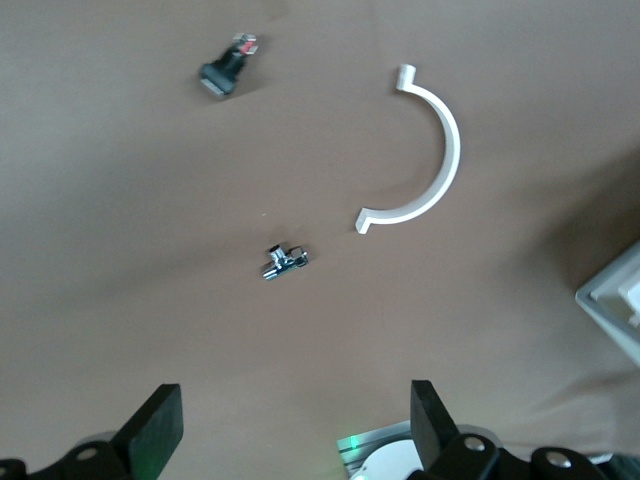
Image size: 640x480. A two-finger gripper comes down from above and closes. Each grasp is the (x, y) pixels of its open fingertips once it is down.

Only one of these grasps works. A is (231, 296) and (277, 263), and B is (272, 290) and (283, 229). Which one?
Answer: B

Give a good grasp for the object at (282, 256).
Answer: [[278, 236], [290, 278]]

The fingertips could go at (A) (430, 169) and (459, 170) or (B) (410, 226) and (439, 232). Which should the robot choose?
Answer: A

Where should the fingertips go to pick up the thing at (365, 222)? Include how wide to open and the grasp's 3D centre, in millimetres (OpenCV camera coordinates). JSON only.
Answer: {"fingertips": [[433, 166], [458, 172]], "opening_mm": 34, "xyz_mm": [149, -90, 468]}

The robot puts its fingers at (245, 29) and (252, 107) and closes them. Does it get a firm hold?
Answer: No

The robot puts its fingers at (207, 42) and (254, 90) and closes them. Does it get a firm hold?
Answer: Yes

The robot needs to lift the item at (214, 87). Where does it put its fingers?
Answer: [[217, 42], [252, 88]]

